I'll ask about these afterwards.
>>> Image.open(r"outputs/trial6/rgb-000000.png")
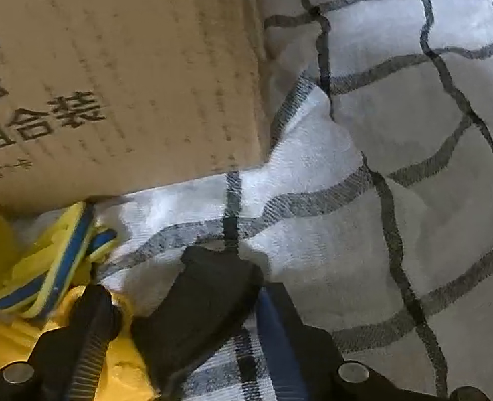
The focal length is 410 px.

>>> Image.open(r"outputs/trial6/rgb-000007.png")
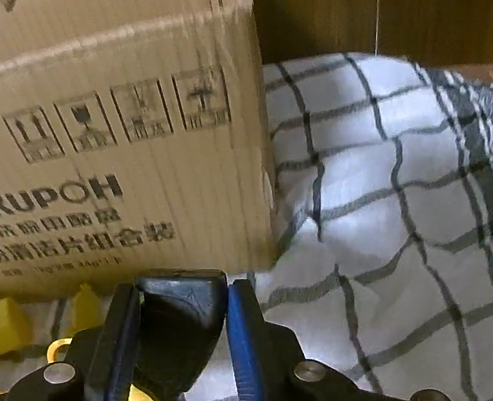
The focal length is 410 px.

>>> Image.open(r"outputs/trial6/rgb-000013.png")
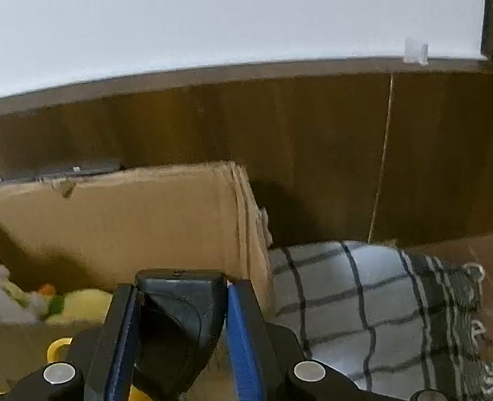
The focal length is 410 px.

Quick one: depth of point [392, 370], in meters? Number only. 0.315
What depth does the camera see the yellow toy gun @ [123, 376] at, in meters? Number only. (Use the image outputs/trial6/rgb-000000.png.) 0.110
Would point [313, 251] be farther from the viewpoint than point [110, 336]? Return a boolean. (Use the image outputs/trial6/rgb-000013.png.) true
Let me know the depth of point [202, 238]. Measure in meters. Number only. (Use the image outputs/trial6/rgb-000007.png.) 0.198
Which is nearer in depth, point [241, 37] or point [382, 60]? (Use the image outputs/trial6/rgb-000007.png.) point [241, 37]
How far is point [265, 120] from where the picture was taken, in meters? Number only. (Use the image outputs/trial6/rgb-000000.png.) 0.133
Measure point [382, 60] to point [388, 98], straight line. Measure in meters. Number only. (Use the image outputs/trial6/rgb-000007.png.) 0.050
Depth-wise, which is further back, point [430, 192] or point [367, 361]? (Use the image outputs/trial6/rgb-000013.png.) point [430, 192]
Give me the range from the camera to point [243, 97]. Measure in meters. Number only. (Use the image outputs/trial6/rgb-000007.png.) 0.144
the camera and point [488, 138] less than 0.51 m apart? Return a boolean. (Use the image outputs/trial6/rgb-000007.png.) true
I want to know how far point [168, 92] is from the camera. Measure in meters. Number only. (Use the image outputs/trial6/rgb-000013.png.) 0.323
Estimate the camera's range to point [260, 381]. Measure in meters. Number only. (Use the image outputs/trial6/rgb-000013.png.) 0.074
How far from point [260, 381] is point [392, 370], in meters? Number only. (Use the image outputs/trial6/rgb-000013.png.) 0.291
